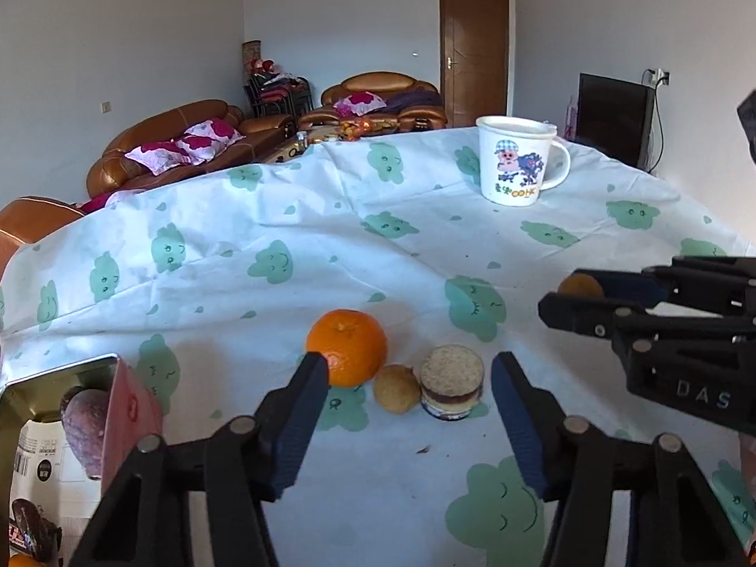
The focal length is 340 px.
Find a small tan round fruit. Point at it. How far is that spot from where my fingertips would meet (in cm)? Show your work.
Where the fingertips would meet: pixel (408, 361), depth ≈ 13.1 cm
Small tan round fruit: pixel (395, 387), depth ≈ 16.1 cm
Forward = object depth - fingertip depth = 16.1 - 13.1 = 3.0 cm
Right of the fingertips ≈ -0.7 cm
Down from the fingertips ≈ 2.2 cm
Total distance = √(forward² + right² + down²) = √(3.0² + (-0.7)² + 2.2²) = 3.8 cm
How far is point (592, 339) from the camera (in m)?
0.207
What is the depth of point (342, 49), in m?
3.518
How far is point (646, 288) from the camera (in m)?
0.139
